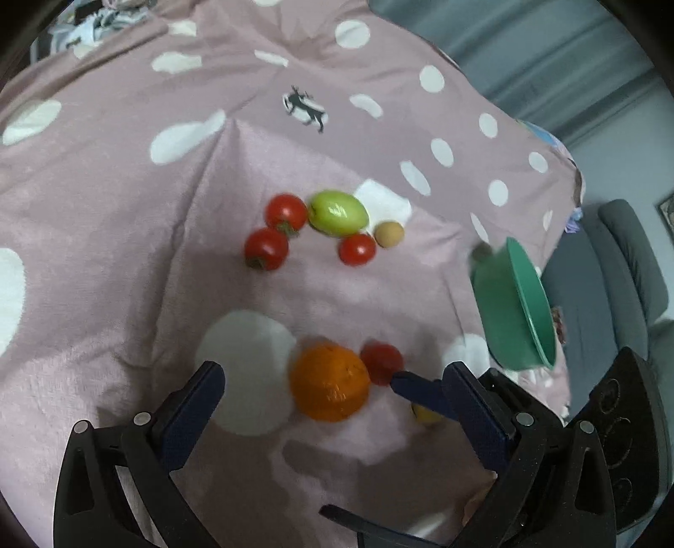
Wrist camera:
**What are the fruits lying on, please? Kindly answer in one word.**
Cloth

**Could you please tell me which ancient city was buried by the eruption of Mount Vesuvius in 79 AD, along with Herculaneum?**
Pompeii

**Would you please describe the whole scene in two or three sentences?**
Several small fruits in red, orange, green and tan are scattered on a pink cloth with white spots. The dark fingers of a gripper reach in from the bottom, with an orange fruit between them. A green container stands on the right, and a grey sofa can be seen in the background.

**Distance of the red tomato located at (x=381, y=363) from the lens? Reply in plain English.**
Roughly 6.5 inches from the viewpoint.

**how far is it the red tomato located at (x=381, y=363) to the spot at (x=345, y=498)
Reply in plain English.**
About 3.8 inches apart.

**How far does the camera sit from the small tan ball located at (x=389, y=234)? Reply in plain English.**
It's about 9.3 inches away.

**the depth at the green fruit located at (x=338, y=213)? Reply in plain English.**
Roughly 7.6 inches.

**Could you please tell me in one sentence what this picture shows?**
A black gripper is reaching over a pink cloth with white dots, on which small round fruits and a green container are laid out.

